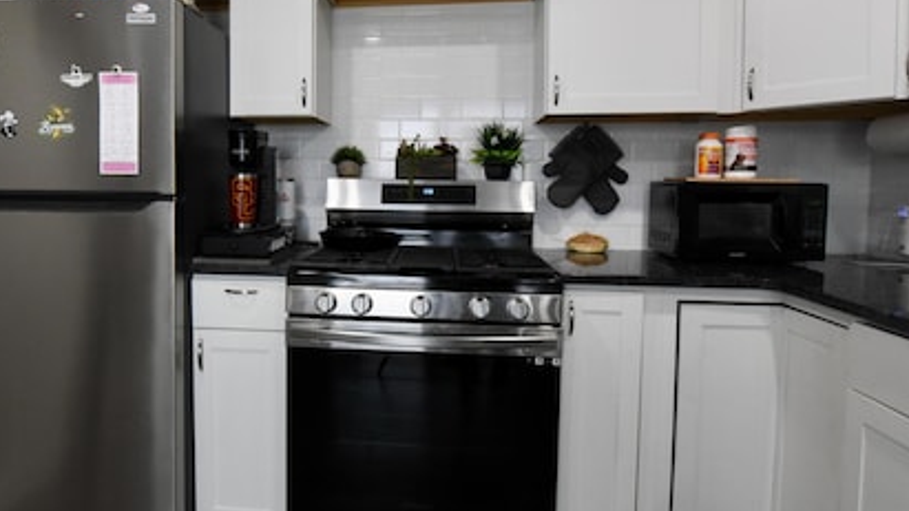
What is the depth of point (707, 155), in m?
2.014
